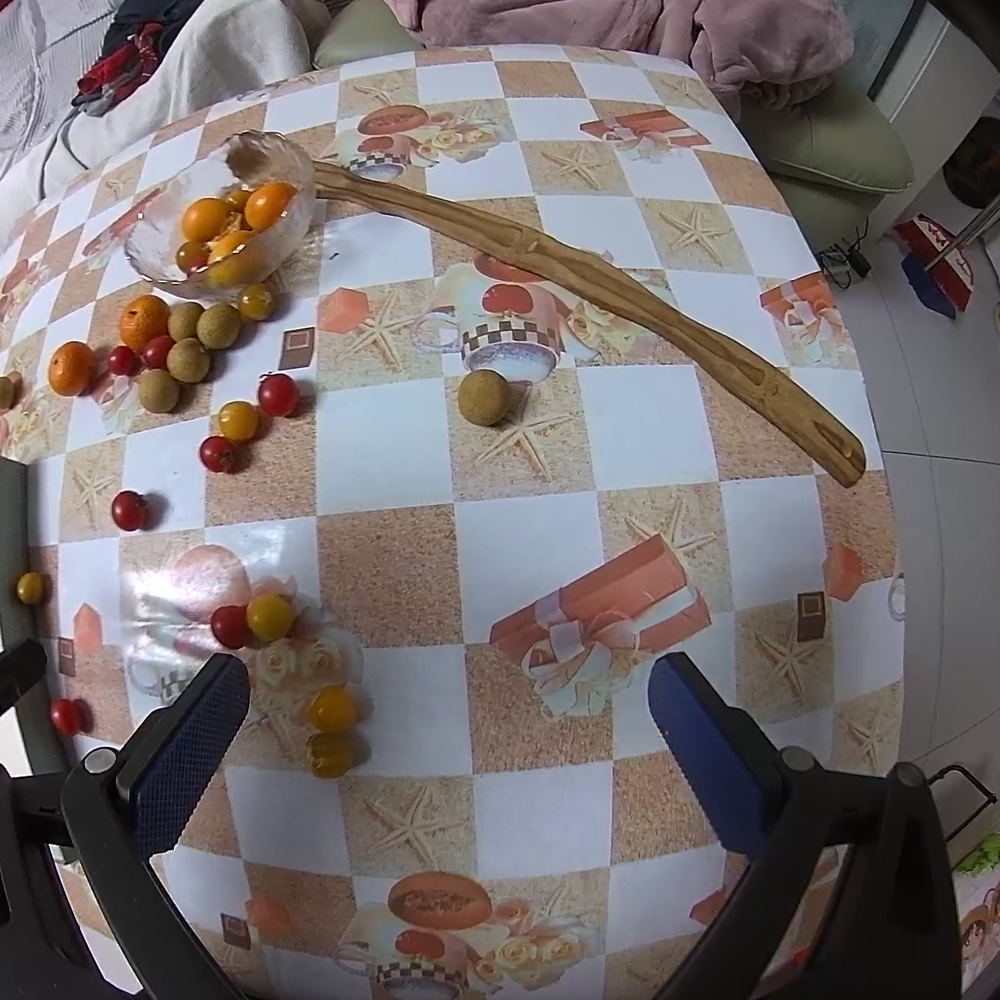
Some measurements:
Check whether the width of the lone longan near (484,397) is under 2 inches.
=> yes
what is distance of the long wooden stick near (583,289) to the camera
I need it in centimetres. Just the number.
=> 21.9
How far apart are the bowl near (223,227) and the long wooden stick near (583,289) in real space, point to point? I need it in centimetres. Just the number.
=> 22.2
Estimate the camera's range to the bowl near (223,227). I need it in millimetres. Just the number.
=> 234
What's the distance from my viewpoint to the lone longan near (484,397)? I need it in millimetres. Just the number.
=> 205
